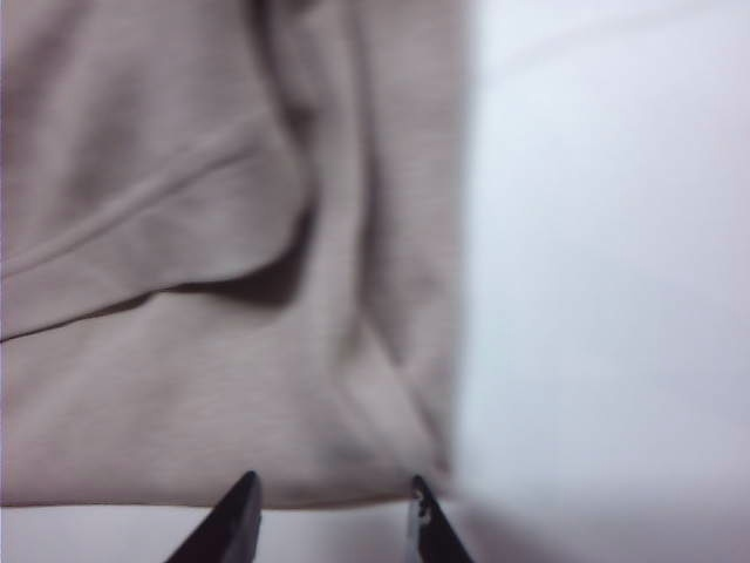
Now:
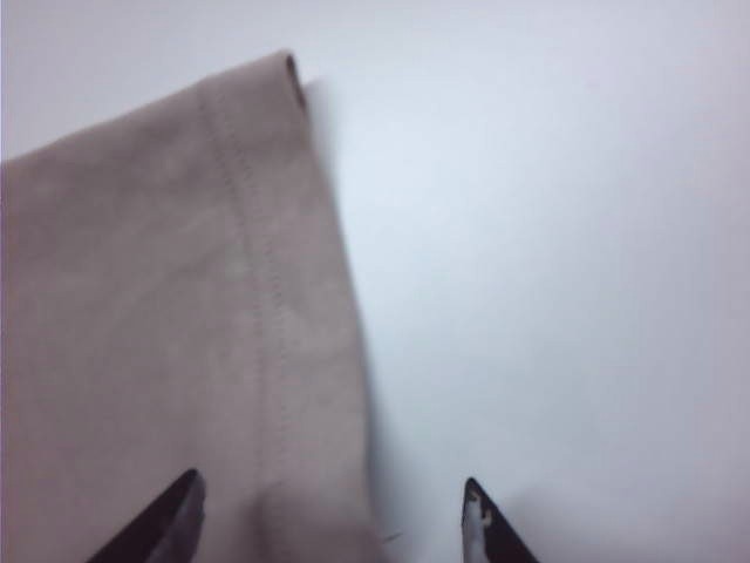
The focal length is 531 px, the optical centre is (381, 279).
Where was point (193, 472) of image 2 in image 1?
on the gripper
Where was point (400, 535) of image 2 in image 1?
out of view
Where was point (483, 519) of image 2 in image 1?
on the gripper
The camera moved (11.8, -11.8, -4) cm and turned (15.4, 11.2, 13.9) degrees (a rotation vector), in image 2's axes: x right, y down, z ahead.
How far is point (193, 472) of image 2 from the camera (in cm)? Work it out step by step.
Same point in image 1: it moves with the camera, so can't triangulate
Depth ≈ 9.3 cm
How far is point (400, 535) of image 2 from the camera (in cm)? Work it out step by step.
Same point in image 1: out of view, so can't triangulate
Depth ≈ 12.5 cm
